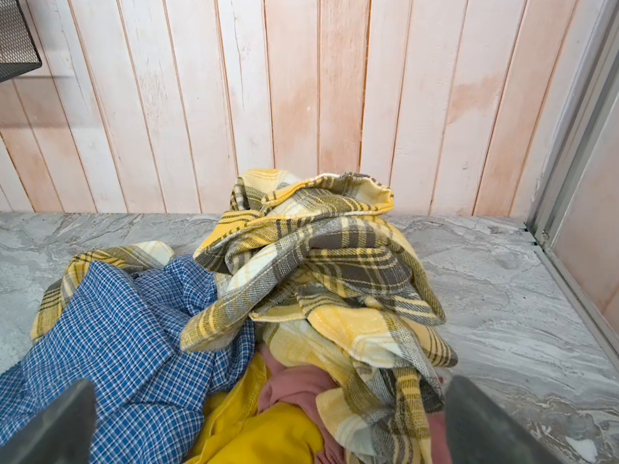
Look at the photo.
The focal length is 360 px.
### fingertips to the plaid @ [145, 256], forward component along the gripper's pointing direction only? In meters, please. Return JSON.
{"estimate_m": 0.327}

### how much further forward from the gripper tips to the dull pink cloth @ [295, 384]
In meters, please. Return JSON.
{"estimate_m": 0.119}

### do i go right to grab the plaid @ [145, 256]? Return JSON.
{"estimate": false}

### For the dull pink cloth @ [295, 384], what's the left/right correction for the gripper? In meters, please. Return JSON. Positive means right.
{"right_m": 0.021}

